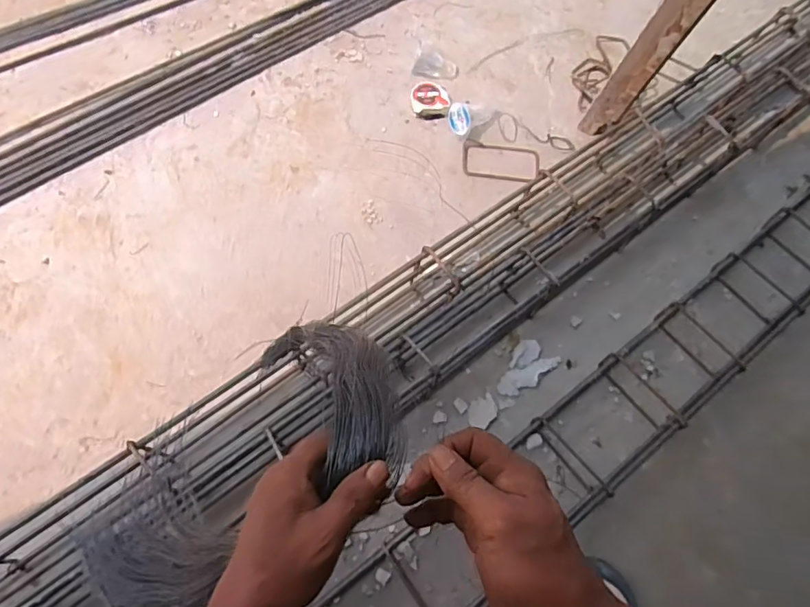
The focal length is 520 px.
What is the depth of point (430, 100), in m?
1.078
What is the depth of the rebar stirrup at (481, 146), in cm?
105.9
